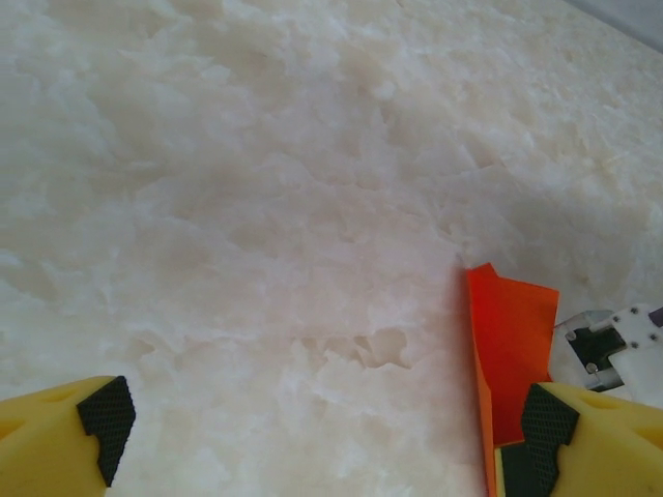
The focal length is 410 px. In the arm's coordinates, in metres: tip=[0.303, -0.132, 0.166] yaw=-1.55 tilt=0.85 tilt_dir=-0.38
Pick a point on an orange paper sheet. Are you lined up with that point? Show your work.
Orange paper sheet: at (514, 313)
Going straight down, the gripper lands at: (216, 387)
Error right in the image ~ 0.216 m
Error up in the image ~ 0.055 m
Image right, in the arm's axes = (cos(yaw), sin(yaw)) = (cos(-1.55), sin(-1.55)) = (0.021, -1.000)
Image up, in the arm's axes = (-sin(yaw), cos(yaw)) = (1.000, 0.021)
Move = error right * image right + error up * image up = 0.216 * (0.021, -1.000) + 0.055 * (1.000, 0.021) = (0.060, -0.215) m
Target = tip + move = (0.303, -0.132) + (0.060, -0.215) = (0.363, -0.347) m
Length of the move = sqrt(0.060**2 + (-0.215)**2) = 0.223 m
Lined up (within 0.02 m)? 0.223 >= 0.02, so no
